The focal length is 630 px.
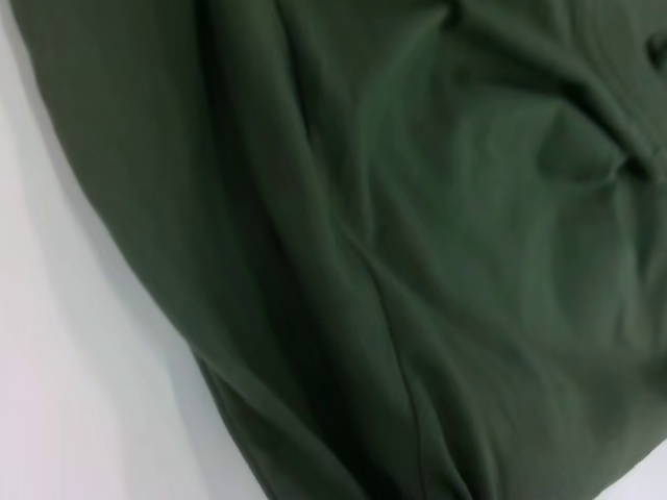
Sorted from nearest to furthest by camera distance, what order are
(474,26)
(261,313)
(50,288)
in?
1. (50,288)
2. (261,313)
3. (474,26)

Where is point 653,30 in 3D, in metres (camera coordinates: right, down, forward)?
(0.194, -0.133, 0.379)

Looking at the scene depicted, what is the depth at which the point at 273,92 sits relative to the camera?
21.1cm

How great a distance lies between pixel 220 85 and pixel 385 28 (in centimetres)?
8.4

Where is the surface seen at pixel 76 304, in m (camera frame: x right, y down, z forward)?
(-0.070, 0.014, 0.178)

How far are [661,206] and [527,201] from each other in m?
0.102

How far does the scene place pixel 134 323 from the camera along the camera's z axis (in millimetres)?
188

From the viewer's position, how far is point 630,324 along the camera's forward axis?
0.319m

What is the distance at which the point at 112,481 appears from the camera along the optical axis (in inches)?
7.07

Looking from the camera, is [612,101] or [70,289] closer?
[70,289]

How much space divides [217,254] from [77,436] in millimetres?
66

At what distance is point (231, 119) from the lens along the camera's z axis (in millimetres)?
204

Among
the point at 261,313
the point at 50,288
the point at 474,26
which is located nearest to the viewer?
the point at 50,288

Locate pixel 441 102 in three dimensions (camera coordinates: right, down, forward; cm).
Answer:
(4.9, -6.4, 27.0)

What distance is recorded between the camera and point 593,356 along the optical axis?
0.990 feet

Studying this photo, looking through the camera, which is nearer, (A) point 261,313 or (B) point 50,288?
(B) point 50,288

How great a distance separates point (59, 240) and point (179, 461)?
0.241 feet

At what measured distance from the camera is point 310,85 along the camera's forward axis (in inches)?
9.00

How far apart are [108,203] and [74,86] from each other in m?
0.035

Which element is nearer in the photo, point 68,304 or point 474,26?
point 68,304

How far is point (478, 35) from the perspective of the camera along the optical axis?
0.938 feet

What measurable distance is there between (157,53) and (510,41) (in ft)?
0.567

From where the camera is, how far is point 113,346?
0.183 m
